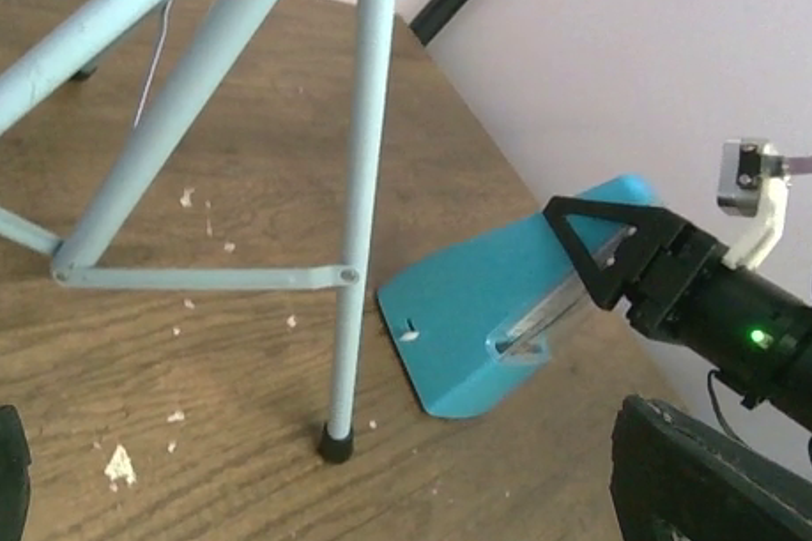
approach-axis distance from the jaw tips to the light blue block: 0.342 m.
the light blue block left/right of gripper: Right.
